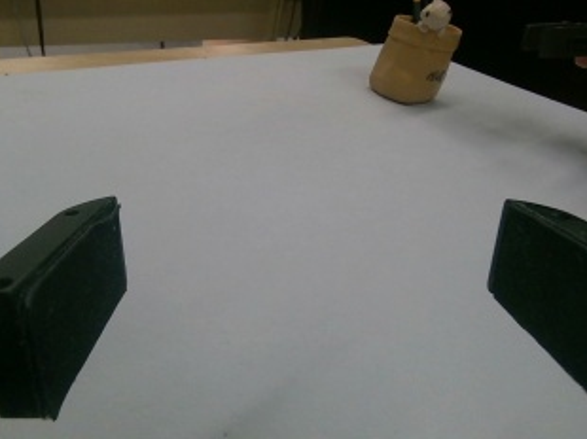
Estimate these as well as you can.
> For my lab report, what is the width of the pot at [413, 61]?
approximately 7cm
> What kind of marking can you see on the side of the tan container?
Dark lettering
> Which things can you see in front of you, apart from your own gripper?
A pale tabletop, a tan container with a small whitish figure in it, and part of a dark object at the right
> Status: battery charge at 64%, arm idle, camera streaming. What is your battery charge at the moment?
64%
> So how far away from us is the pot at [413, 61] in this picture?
approximately 42cm
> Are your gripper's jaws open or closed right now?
The jaws are wide open, with nothing between them.
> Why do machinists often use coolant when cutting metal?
It carries away heat and reduces friction, which helps the cutting tool last longer.
